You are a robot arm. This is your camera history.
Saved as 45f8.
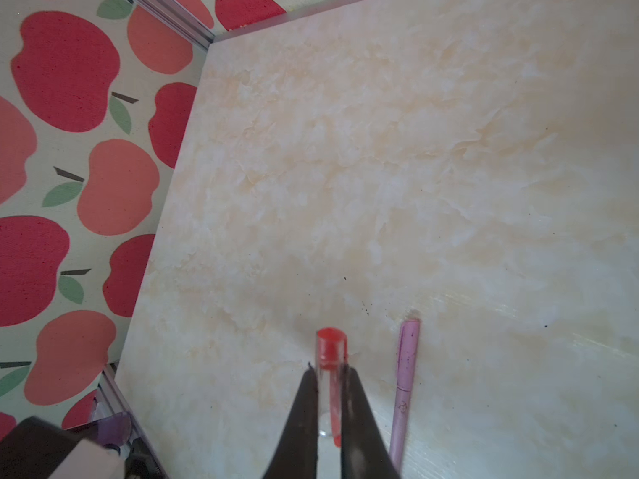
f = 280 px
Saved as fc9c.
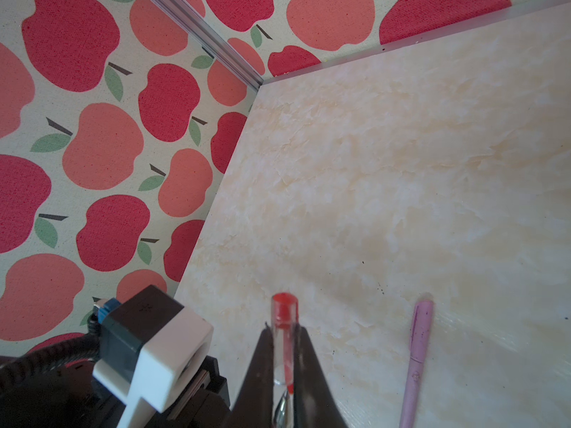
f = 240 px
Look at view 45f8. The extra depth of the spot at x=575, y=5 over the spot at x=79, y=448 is 9.3 cm.
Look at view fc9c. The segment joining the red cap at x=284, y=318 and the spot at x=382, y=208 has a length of 28.7 cm.
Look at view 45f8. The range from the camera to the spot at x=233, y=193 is 47.4 cm.
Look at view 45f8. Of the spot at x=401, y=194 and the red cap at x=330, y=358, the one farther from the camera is the spot at x=401, y=194.
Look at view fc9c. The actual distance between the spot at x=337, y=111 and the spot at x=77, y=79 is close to 54.6 cm.
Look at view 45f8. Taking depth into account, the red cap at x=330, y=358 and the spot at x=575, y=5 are 33.4 cm apart.
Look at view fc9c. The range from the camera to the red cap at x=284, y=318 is 9.1 cm.
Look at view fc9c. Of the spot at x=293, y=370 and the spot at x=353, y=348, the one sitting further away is the spot at x=353, y=348.
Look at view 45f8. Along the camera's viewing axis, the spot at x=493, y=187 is 24.4 cm out.
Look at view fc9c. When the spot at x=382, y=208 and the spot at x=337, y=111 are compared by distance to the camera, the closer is the spot at x=382, y=208.
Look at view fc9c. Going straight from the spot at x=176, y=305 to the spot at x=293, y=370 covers 8.4 cm.
